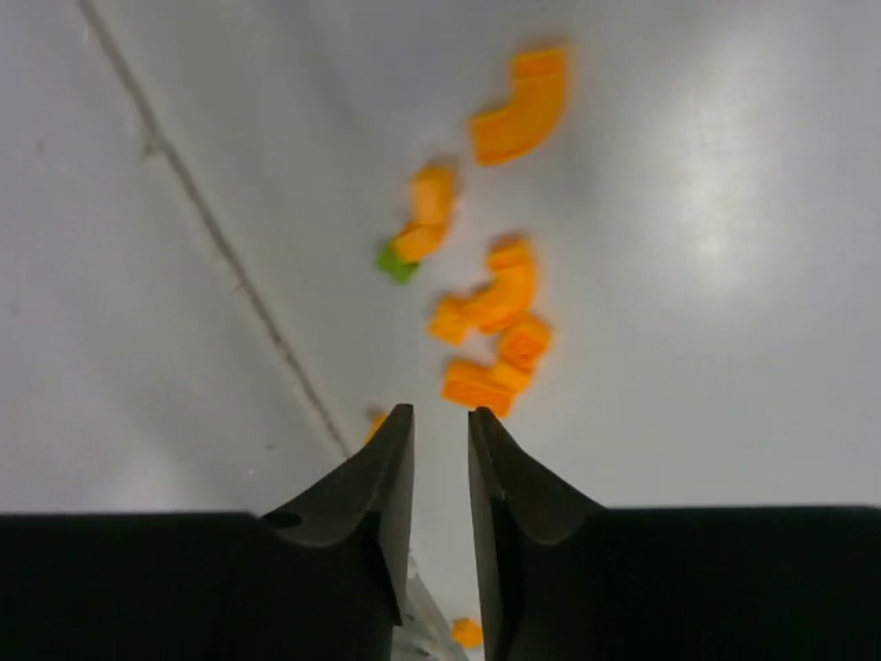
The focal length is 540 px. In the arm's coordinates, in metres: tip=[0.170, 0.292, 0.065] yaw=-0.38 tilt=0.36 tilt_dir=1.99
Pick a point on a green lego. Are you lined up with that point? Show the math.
Green lego: pixel (402, 271)
Going straight down, the gripper lands at: (493, 283)
Error right in the picture ≈ -0.037 m
Error up in the picture ≈ -0.001 m
Picture right, in the arm's axes = (cos(yaw), sin(yaw)) = (cos(-0.38), sin(-0.38)) = (0.929, -0.371)
Picture up, in the arm's axes = (-sin(yaw), cos(yaw)) = (0.371, 0.929)
Move = error right * picture right + error up * picture up = -0.037 * (0.929, -0.371) + (-0.001) * (0.371, 0.929) = (-0.035, 0.013) m
Goal = tip + move = (0.170, 0.292) + (-0.035, 0.013) = (0.135, 0.305) m
Distance to move = sqrt((-0.035)^2 + 0.013^2) = 0.037 m
Lined up (within 0.02 m)? 0.037 >= 0.02, so no
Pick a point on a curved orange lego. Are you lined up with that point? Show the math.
Curved orange lego: pixel (505, 134)
Going straight down, the gripper lands at: (493, 283)
Error right in the picture ≈ 0.002 m
Error up in the picture ≈ 0.056 m
Picture right, in the arm's axes = (cos(yaw), sin(yaw)) = (cos(-0.38), sin(-0.38)) = (0.929, -0.371)
Picture up, in the arm's axes = (-sin(yaw), cos(yaw)) = (0.371, 0.929)
Move = error right * picture right + error up * picture up = 0.002 * (0.929, -0.371) + 0.056 * (0.371, 0.929) = (0.023, 0.051) m
Goal = tip + move = (0.170, 0.292) + (0.023, 0.051) = (0.193, 0.343) m
Distance to move = sqrt(0.023^2 + 0.051^2) = 0.056 m
Lined up (within 0.02 m)? 0.056 >= 0.02, so no
